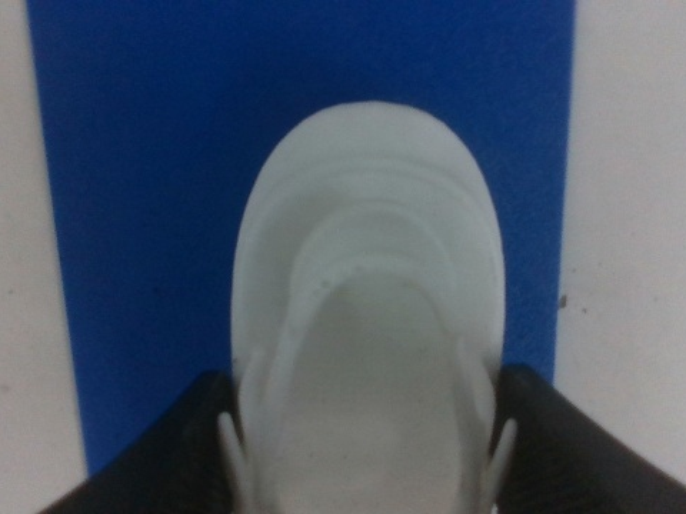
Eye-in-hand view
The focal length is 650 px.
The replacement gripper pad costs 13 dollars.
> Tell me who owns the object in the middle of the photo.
I can't tell who owns it from the photo.
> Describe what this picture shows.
A white, rounded object with curved ridges sits between dark gripper fingers, above a blue rectangular area on a pale surface.
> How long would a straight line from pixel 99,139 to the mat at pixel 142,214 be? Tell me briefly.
Best guess: 0.6 inches.
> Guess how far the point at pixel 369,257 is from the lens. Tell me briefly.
4.7 inches or so.
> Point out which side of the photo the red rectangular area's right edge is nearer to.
The rectangular area is blue, not red.
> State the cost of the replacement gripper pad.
13 dollars
